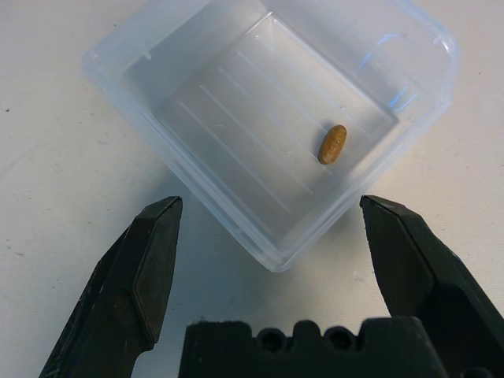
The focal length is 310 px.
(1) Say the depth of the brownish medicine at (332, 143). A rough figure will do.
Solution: The brownish medicine at (332, 143) sits about 14 centimetres away.
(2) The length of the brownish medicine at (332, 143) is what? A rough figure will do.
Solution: It's 2 centimetres long.
